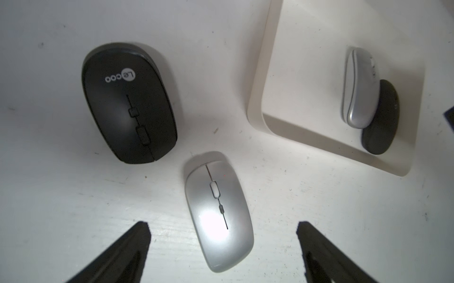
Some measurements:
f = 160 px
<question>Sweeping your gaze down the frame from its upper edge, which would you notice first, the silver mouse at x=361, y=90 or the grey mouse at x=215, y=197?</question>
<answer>the silver mouse</answer>
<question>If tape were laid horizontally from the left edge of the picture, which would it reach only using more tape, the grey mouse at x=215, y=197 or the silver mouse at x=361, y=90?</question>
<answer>the silver mouse</answer>
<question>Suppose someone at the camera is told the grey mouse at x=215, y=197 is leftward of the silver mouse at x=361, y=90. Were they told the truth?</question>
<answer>yes</answer>
